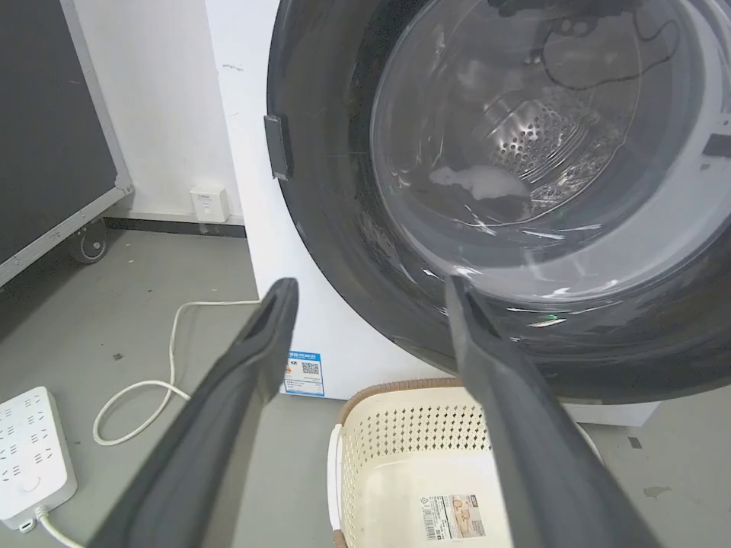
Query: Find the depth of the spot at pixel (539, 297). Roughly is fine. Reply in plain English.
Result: 18 inches, roughly.
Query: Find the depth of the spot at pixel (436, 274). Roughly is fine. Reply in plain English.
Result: 18 inches, roughly.
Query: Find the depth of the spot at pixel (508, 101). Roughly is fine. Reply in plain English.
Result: 15 inches, roughly.
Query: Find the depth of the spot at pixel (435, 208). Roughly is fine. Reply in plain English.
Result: 18 inches, roughly.
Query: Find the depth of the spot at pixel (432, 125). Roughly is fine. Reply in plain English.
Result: 15 inches, roughly.
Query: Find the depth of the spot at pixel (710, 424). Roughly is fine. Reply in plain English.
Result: 24 inches, roughly.
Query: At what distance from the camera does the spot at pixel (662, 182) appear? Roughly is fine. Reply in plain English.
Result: 15 inches, roughly.
